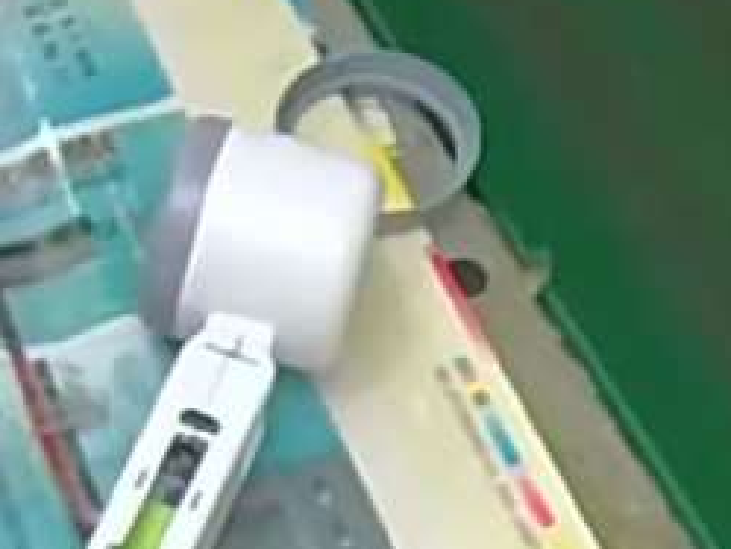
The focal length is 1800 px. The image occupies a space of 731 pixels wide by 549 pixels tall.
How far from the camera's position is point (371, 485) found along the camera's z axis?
0.48 meters

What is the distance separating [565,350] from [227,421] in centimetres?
12.4

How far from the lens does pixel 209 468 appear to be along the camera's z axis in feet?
1.40

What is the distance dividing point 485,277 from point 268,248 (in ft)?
0.28

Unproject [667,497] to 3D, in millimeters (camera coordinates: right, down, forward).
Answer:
(82, 61, 497)

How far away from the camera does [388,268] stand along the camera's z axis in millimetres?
514

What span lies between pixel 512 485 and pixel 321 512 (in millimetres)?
52

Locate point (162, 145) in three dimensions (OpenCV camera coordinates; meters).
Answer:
(-0.059, -0.038, 0.528)

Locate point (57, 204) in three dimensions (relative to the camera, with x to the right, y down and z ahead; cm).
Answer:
(-8.9, -2.1, 51.7)

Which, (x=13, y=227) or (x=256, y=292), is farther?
(x=13, y=227)

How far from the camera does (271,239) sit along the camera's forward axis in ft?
1.52

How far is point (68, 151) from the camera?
527 millimetres

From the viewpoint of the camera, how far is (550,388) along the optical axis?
50.8cm

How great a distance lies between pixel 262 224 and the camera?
1.522 feet

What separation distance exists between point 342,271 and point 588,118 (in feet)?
0.61

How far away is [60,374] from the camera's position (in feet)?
1.60

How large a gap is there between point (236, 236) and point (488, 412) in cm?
8.9

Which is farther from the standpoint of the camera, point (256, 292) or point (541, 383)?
point (541, 383)

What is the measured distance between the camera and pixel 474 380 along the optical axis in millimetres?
500

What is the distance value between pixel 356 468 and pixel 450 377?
0.04 m
